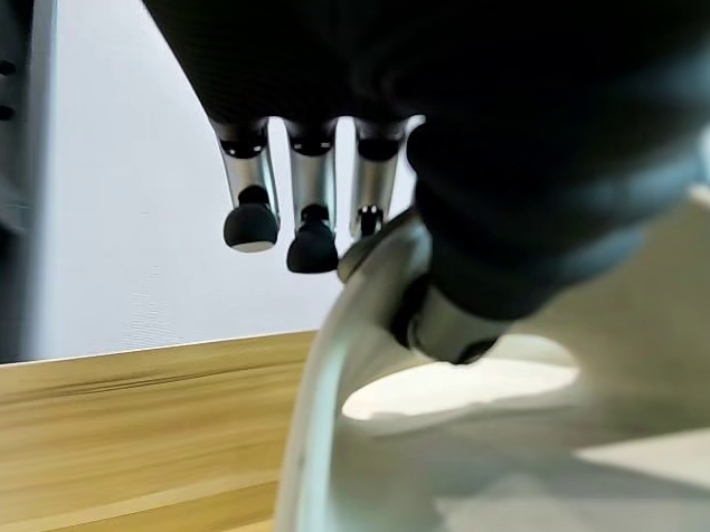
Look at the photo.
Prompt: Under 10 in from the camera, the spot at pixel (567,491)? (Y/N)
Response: Y

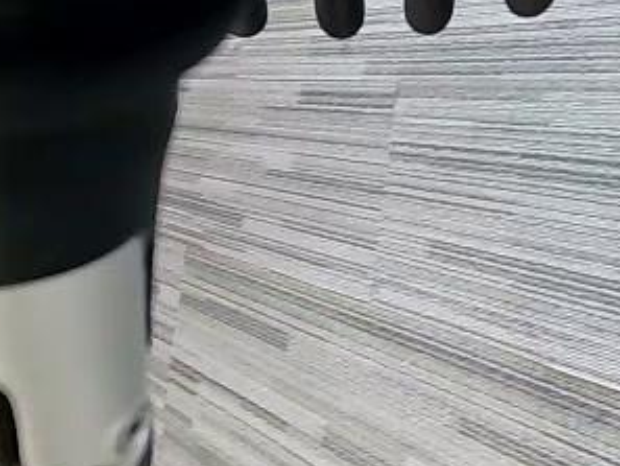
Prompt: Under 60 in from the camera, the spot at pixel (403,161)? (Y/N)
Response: Y

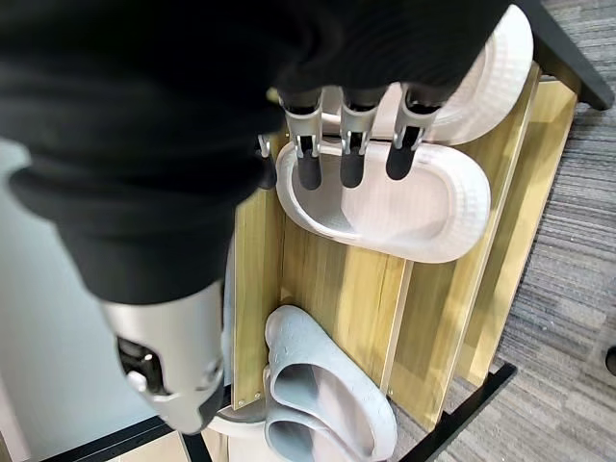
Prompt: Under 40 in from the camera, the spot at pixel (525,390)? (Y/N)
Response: Y

